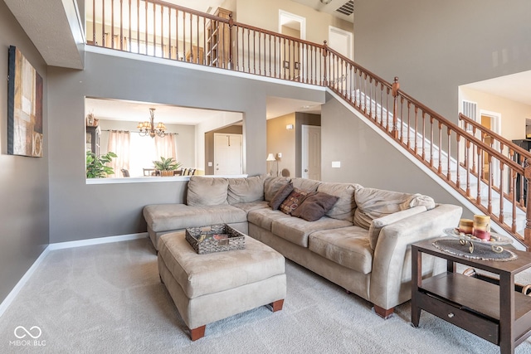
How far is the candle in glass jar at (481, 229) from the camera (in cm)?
168.4
